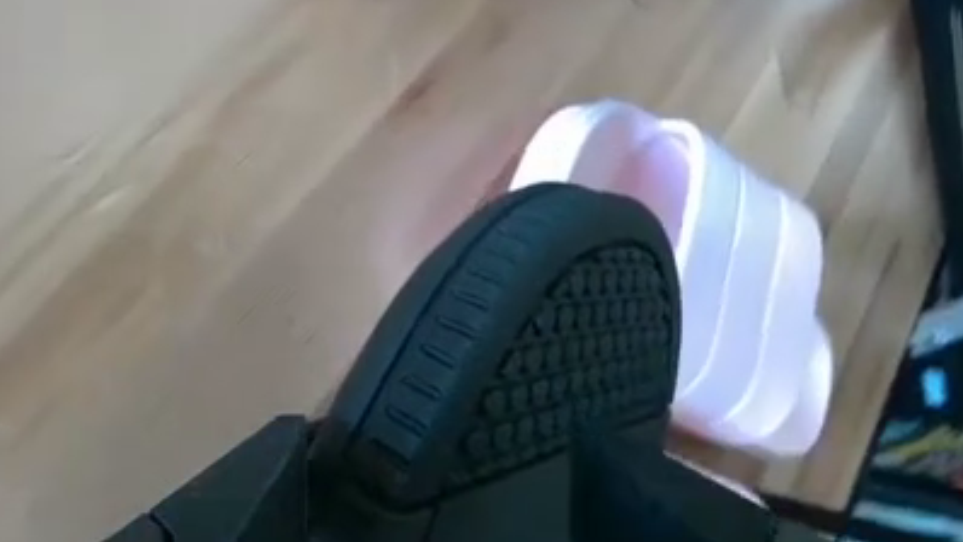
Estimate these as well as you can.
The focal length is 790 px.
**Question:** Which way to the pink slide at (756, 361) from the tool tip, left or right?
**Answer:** right

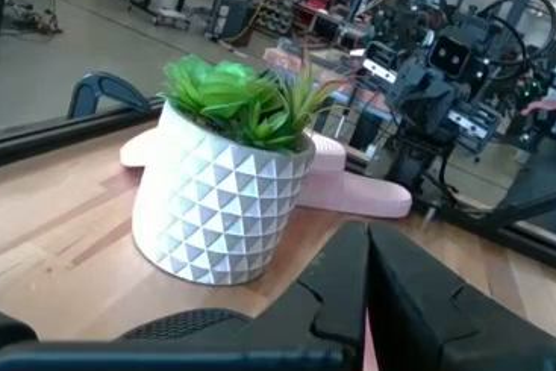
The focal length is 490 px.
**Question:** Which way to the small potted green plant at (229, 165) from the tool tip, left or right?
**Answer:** left

